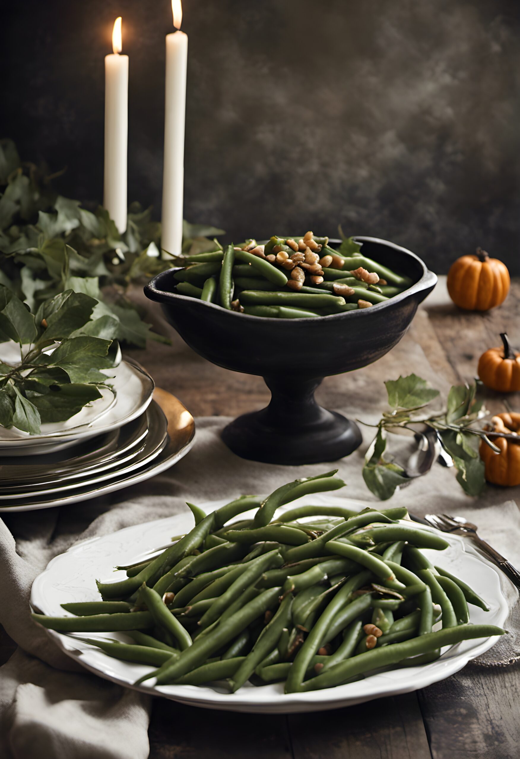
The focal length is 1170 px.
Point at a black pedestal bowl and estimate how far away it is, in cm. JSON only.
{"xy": [297, 360], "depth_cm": 84.3}
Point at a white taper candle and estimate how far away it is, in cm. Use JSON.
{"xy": [116, 132], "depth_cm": 103.3}
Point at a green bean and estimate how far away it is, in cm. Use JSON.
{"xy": [397, 653], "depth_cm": 63.2}
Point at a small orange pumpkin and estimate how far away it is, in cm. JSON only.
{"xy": [478, 282], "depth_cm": 127.8}
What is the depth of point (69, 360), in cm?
79.0
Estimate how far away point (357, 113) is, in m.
1.48
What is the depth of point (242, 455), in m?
0.91
